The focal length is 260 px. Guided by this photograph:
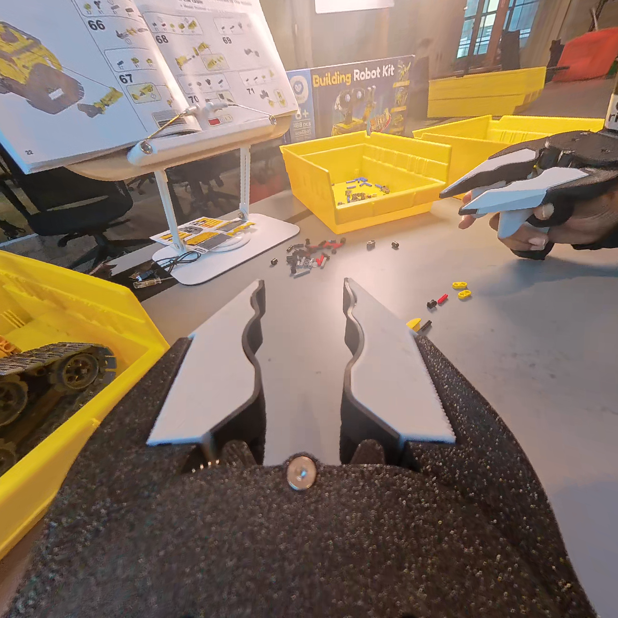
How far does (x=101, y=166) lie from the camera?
265 mm

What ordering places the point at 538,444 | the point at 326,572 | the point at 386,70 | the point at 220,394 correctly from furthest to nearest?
the point at 386,70, the point at 538,444, the point at 220,394, the point at 326,572

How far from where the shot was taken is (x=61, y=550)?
45 mm

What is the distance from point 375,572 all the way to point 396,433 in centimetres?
2.8

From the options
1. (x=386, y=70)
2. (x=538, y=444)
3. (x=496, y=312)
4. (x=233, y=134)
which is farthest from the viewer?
(x=386, y=70)

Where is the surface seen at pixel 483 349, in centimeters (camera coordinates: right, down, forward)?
(15.9, 3.7, 23.6)

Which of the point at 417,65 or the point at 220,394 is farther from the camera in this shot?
the point at 417,65

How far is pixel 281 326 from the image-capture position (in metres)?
0.287

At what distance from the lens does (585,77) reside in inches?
85.30

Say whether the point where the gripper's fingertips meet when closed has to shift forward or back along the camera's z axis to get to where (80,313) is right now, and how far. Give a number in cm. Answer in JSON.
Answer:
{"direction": "forward", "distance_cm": 9.2}

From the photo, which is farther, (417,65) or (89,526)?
(417,65)

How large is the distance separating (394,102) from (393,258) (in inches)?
19.79

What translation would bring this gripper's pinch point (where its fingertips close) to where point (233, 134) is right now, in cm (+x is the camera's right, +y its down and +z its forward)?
(-9.9, -21.4, 18.8)

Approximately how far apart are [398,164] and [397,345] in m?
0.553

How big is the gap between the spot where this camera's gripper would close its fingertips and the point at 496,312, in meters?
0.228

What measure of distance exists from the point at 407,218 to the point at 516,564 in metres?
0.491

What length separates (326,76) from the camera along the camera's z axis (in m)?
0.541

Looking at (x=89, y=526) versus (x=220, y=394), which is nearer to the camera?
(x=89, y=526)

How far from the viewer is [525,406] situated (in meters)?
0.194

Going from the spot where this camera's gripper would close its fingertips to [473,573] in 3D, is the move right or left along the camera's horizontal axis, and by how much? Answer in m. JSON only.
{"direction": "right", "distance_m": 0.026}

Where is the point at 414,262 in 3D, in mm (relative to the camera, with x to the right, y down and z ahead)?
(143, -63, 354)

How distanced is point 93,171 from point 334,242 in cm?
30.2

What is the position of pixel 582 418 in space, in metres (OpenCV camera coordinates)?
(0.193, 0.077, 0.183)

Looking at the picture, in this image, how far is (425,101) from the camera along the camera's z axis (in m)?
0.901

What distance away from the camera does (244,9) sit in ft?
1.196

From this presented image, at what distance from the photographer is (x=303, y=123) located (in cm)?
57.9

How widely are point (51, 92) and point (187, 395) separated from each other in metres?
0.331
